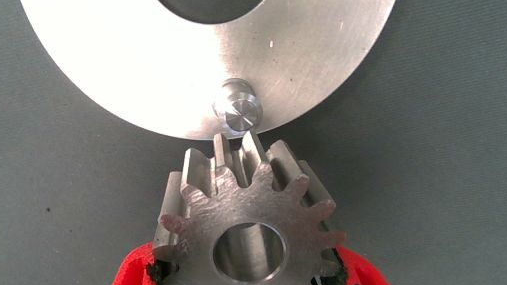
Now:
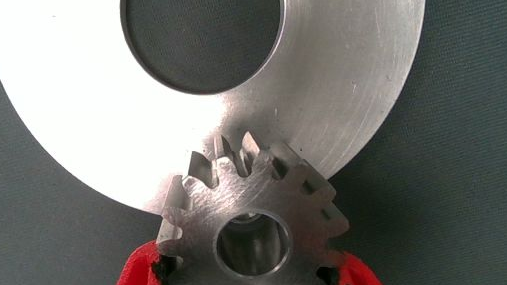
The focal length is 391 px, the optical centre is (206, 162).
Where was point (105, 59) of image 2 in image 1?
out of view
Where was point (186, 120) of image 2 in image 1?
[191, 47]
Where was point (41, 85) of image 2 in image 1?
[60, 6]
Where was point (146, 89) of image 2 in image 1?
[157, 16]
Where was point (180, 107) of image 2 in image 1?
[186, 35]
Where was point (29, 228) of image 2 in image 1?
[40, 145]
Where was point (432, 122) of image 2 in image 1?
[405, 63]
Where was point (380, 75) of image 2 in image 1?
[364, 15]
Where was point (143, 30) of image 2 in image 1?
out of view
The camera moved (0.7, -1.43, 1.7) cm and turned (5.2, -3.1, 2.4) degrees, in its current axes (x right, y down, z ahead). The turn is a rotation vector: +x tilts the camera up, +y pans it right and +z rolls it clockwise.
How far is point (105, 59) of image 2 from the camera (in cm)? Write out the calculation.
Match in image 1: out of view, so can't triangulate
Estimated depth ~ 11.7 cm
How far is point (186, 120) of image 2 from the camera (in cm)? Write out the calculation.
Match in image 1: (191, 47)
Lens distortion: small
Without the rotation = (191, 47) rotated by (-5.2, 3.1, -2.4) degrees = (208, 85)
Parallax in y = 85 - 120 = -35 px
Pixels from centre = 85 - 162 = -77 px
Depth = (focal length * move down - pixels from centre * move ahead) / parallax = (391 * (-1.43) - (-77) * 1.7) / (-35) = (-559.13 - (-130.9)) / (-35) = -428.23 / (-35) = 12.2 cm
